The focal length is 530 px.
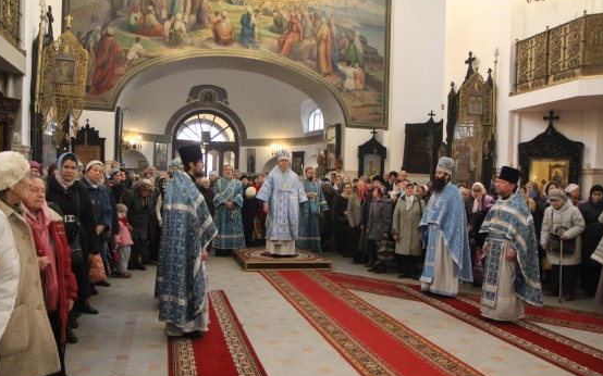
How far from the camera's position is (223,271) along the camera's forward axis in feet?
29.5

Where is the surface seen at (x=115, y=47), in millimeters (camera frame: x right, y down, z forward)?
(-5340, -4054, 15324)

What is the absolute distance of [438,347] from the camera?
16.5 feet

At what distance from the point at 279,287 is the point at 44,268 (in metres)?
4.79

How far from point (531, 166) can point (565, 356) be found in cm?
790

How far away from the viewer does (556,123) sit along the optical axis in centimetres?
1179

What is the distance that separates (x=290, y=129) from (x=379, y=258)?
17.7m

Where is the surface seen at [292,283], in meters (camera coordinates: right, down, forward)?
(-0.14, 1.43, 8.00)

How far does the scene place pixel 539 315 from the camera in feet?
21.2

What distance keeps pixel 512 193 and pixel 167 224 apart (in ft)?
12.6

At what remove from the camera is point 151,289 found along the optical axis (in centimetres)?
734

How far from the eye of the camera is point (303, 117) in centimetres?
2606

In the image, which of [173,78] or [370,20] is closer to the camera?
[370,20]

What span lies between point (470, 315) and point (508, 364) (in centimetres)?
171

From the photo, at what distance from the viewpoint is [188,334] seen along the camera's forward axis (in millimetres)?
5090

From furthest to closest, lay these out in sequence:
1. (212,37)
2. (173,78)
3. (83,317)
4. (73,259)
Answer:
(173,78) → (212,37) → (83,317) → (73,259)

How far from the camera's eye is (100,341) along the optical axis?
16.1 feet

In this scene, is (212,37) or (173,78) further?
(173,78)

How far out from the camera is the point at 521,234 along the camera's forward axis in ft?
19.5

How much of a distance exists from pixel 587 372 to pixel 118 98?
46.2ft

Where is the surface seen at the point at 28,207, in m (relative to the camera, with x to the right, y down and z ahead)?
(-1.67, 0.12, 3.24)

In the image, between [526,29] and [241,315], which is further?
[526,29]

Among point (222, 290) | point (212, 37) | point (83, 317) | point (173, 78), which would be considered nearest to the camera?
point (83, 317)
